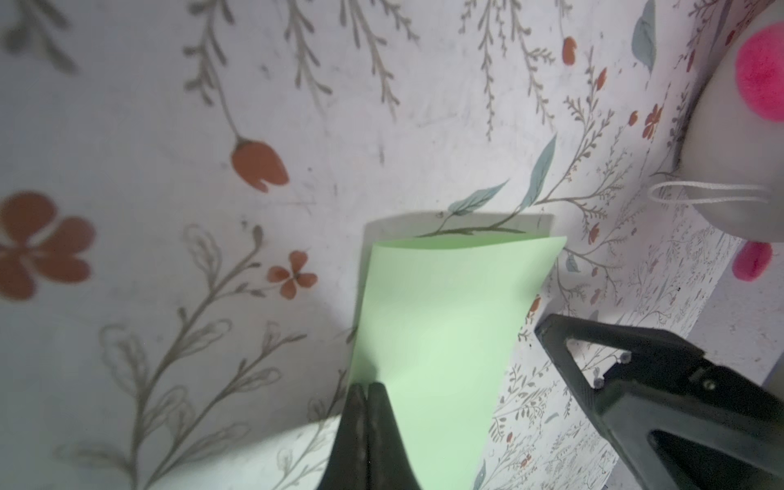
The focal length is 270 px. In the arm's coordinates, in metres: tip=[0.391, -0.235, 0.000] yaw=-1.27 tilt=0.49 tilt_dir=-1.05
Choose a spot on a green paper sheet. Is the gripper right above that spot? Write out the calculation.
Green paper sheet: at (450, 290)
Where the gripper would land: (361, 391)
Gap right in the image ≈ 0.037 m
Gap up in the image ≈ 0.028 m
Image right, in the arm's axes = (cos(yaw), sin(yaw)) = (cos(-1.27), sin(-1.27)) = (0.296, -0.955)
Image up, in the arm's axes = (-sin(yaw), cos(yaw)) = (0.955, 0.296)
Move = gap right · image right + gap up · image up = 0.037 · (0.296, -0.955) + 0.028 · (0.955, 0.296) = (0.038, -0.027) m
Goal = tip + move = (0.391, -0.235) + (0.038, -0.027) = (0.429, -0.262) m
Length of the move = √(0.038² + (-0.027)²) = 0.047 m
Lined up (within 0.02 m)? 0.047 ≥ 0.02, so no
